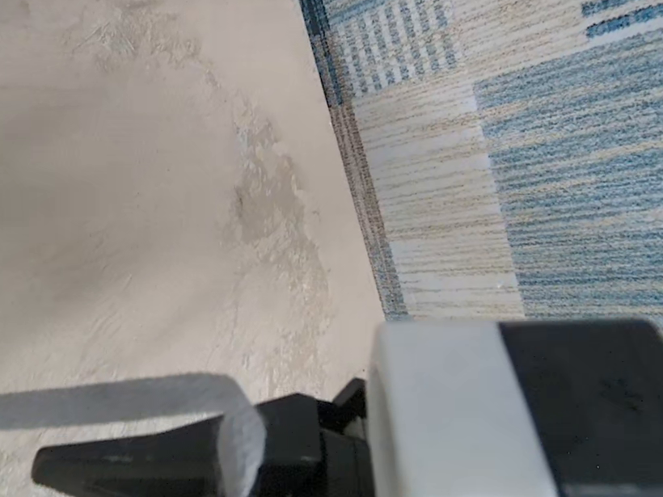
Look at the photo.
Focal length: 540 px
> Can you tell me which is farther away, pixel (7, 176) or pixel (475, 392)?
pixel (7, 176)
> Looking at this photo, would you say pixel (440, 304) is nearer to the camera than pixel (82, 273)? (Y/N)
N
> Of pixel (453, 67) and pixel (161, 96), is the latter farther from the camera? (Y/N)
N
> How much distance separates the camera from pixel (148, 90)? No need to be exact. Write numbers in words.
three hundred six millimetres
